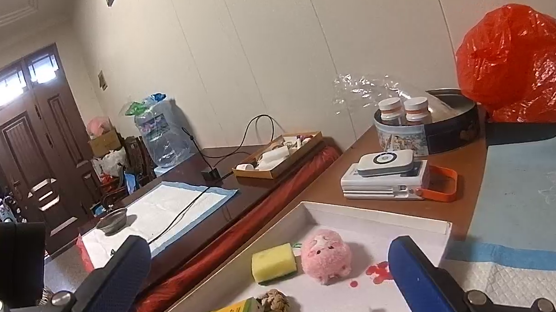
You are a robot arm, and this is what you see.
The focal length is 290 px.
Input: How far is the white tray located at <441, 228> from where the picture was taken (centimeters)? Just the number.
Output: 29.0
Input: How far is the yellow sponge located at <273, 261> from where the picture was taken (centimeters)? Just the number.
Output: 36.2
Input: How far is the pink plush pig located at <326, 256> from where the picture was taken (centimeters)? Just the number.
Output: 32.3
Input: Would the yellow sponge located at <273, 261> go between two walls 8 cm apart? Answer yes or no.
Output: yes
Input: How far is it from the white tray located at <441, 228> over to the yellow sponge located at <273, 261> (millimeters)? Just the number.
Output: 220
